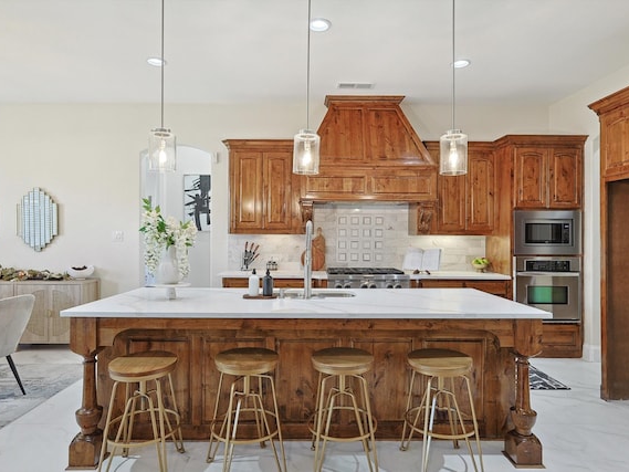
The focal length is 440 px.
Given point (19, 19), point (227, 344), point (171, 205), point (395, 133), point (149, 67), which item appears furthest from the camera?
point (171, 205)

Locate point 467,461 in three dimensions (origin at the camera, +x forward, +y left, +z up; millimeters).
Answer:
(2550, -871, -1289)

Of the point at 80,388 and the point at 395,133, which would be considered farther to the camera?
the point at 395,133

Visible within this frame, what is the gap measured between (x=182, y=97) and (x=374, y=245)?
2845 millimetres

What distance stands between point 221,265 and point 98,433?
290 centimetres

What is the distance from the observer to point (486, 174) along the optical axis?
17.2ft

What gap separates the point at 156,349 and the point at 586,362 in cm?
437

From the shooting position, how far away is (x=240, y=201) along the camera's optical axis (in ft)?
16.5

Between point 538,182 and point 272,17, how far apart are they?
10.9 feet

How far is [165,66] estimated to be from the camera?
13.5 ft

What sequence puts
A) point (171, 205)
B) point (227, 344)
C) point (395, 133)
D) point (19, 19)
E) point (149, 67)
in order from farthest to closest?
1. point (171, 205)
2. point (395, 133)
3. point (149, 67)
4. point (19, 19)
5. point (227, 344)

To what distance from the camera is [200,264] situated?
261 inches

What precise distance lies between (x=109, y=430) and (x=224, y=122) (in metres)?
3.70

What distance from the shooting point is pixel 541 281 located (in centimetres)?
481

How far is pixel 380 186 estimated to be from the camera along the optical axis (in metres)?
4.89

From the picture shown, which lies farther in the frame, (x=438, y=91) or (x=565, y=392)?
(x=438, y=91)

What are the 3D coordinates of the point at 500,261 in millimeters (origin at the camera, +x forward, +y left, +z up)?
(5104, -2120, -290)

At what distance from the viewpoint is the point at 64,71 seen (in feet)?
13.8

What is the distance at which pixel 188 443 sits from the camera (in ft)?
8.82

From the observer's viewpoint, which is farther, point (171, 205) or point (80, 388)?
point (171, 205)

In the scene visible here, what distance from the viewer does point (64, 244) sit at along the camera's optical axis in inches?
206

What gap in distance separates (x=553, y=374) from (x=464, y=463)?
2277mm

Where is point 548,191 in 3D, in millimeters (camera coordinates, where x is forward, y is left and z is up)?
(4834, -2529, 477)
